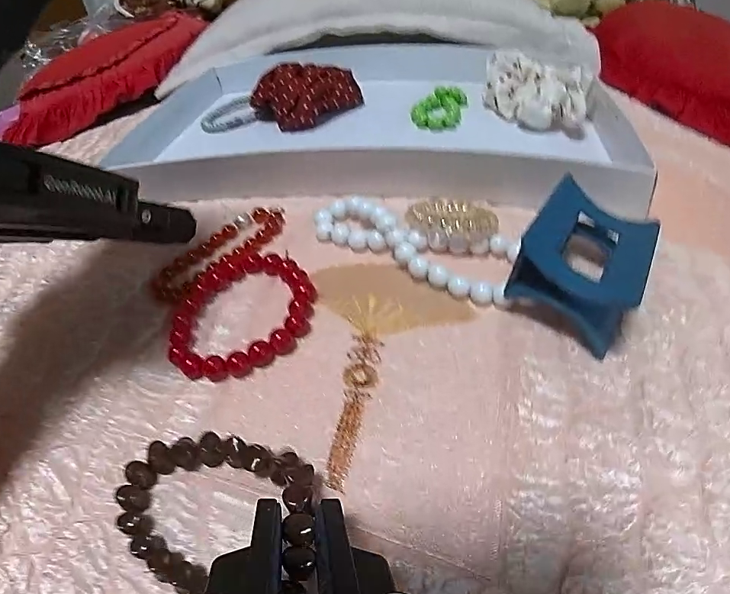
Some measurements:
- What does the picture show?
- A gripper reaches for a dark beaded bracelet on a pink cloth, with other beaded jewellery, a blue hair claw and a white tray of hair accessories nearby.
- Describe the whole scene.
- Beaded bracelets in dark brown, red and white lie on a shiny pink cloth with a blue hair claw at the right. Behind them, a shallow white box holds scrunchies and a bright green item. Red and white cushion-like items sit at the back, and black gripper jaws come in from the bottom edge.
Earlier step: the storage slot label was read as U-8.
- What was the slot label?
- U-8
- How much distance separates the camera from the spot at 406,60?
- 380 mm
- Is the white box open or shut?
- The white box is open.
